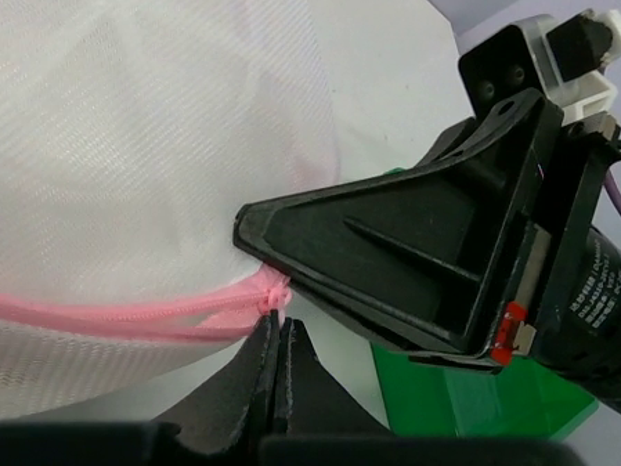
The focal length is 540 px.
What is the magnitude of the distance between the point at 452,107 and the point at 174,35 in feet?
2.10

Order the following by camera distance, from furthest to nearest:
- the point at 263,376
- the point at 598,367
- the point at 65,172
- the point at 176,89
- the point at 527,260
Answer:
the point at 598,367
the point at 527,260
the point at 176,89
the point at 65,172
the point at 263,376

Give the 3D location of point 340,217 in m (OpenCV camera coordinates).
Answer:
(0.010, -0.005, 0.173)

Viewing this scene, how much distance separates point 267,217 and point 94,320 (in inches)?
2.32

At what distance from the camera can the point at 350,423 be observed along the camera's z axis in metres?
0.08

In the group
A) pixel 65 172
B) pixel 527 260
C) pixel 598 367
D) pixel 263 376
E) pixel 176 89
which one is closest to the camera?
pixel 263 376

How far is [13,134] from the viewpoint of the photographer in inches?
4.83

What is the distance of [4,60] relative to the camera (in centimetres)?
12.6

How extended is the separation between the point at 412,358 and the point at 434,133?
19.72 inches

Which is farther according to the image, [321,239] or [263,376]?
[321,239]

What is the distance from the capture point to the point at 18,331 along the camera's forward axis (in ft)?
0.40

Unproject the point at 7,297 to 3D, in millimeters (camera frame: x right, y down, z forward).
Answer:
(-68, 15, 120)

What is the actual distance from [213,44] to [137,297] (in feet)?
0.26

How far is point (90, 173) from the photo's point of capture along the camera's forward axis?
0.13 metres

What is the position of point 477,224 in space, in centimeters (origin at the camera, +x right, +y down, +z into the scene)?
(5.8, -0.3, 18.8)

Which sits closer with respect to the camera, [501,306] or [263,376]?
[263,376]

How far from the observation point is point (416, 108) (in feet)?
2.10

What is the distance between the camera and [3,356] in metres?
0.12

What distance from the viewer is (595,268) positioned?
0.652ft

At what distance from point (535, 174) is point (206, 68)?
116mm

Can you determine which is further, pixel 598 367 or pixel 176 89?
pixel 598 367

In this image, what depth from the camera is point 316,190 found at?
0.17 m

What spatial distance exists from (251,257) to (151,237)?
0.03 metres
